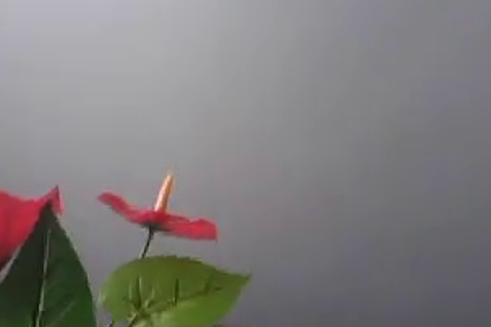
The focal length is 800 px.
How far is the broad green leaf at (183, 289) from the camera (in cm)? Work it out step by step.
Real size ≈ 8.9 cm
Opposite edges: (113, 315), (230, 273)
Apparent size = √((230 − 113)² + (315 − 273)²) = 124 px
Distance from the camera = focal length × real size ÷ apparent size = 800 × 8.9 ÷ 124 = 57.4 cm
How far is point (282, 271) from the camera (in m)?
1.020
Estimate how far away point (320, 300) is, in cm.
100.4
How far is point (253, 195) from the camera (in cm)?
101.6
